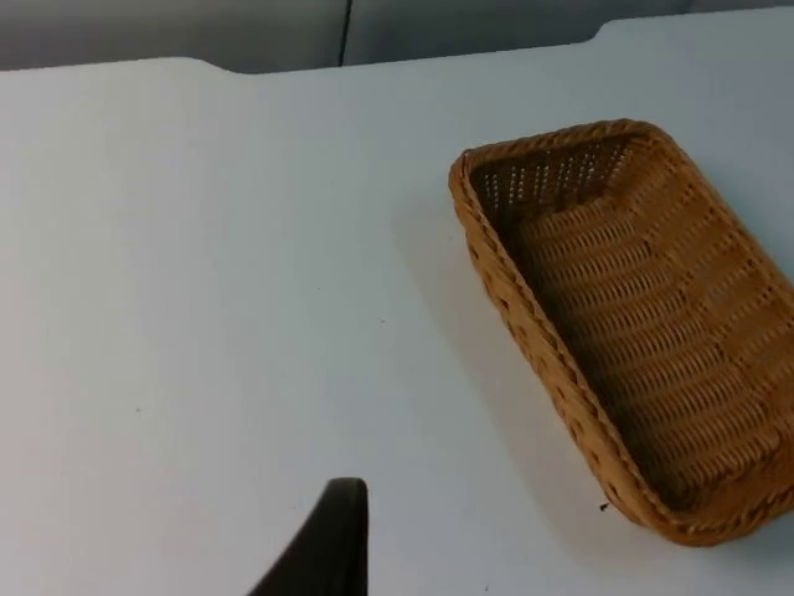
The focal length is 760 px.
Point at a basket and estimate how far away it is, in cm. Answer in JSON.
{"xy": [622, 309], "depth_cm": 55.6}
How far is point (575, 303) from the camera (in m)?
0.55
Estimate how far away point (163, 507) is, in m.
0.43
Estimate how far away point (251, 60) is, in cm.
71.3
